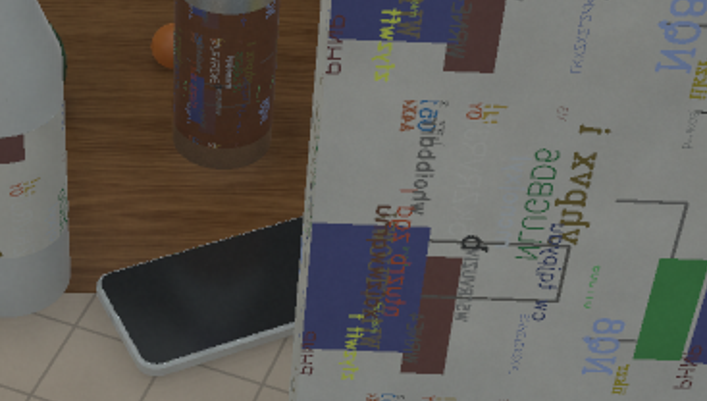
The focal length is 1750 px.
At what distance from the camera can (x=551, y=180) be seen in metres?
0.634

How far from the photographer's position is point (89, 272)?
2.886 feet

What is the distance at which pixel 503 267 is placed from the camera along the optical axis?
2.171 ft

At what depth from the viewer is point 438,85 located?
0.603 m

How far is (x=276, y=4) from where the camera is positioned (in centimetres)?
89.6

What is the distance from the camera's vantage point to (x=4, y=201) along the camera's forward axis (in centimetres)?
80.2

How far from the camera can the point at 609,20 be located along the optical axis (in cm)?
58.7
